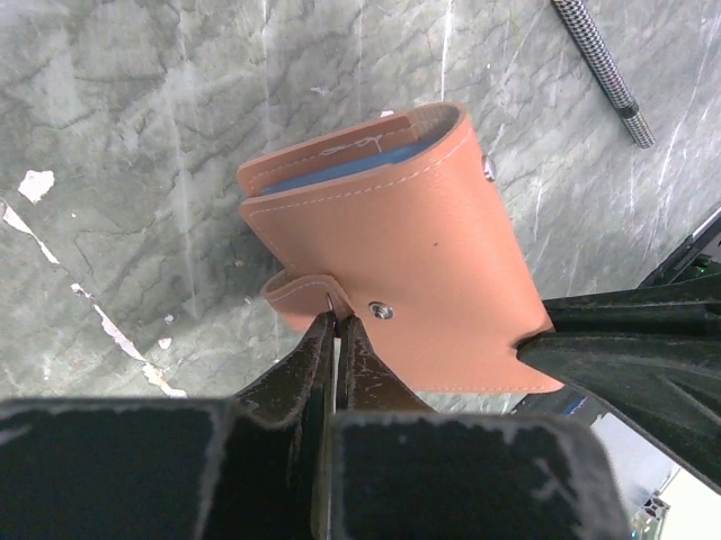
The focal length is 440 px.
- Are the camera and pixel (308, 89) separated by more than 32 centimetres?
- no
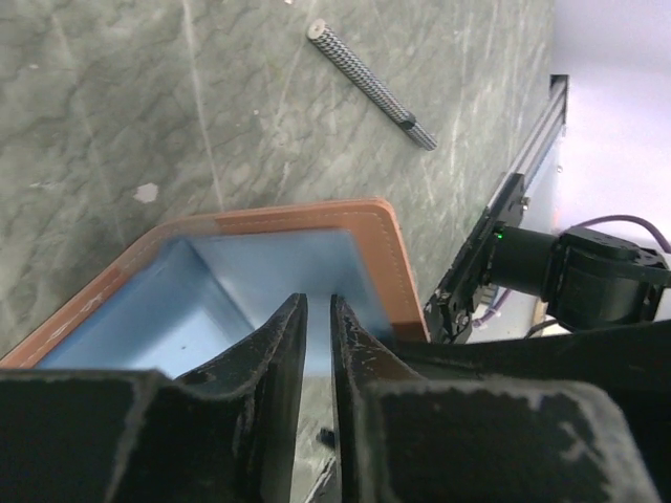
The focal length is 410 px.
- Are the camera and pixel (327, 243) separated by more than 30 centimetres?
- no
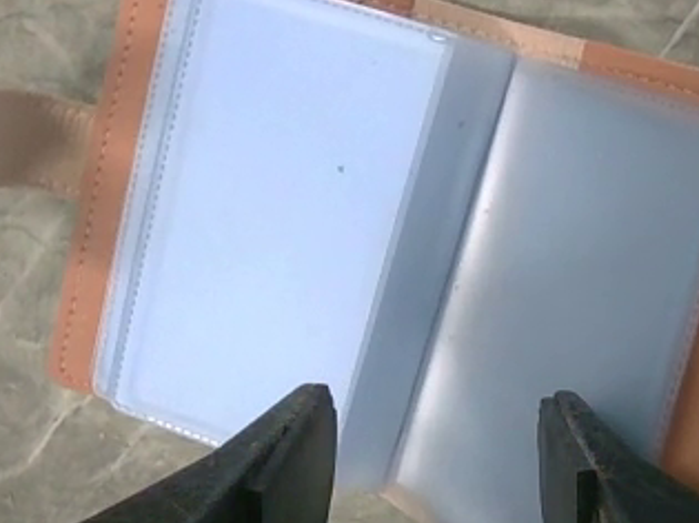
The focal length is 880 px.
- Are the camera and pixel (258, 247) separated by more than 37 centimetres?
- no
